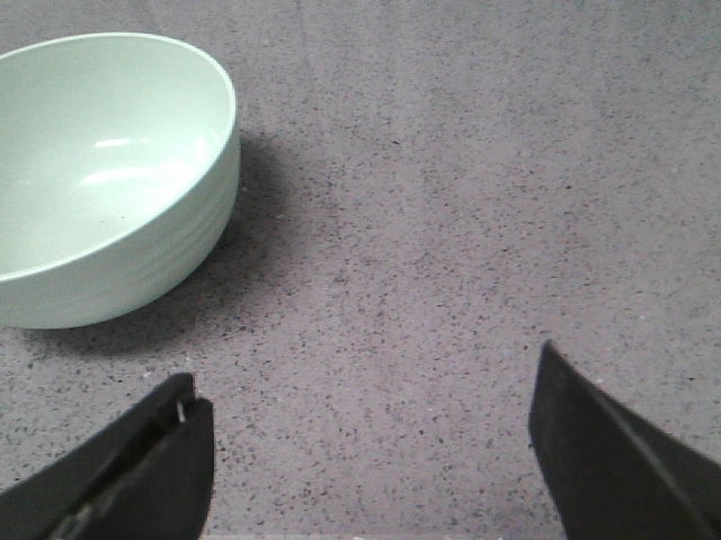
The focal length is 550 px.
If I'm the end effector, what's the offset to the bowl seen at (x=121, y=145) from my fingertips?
168 millimetres left, then 8 millimetres up, then 289 millimetres forward

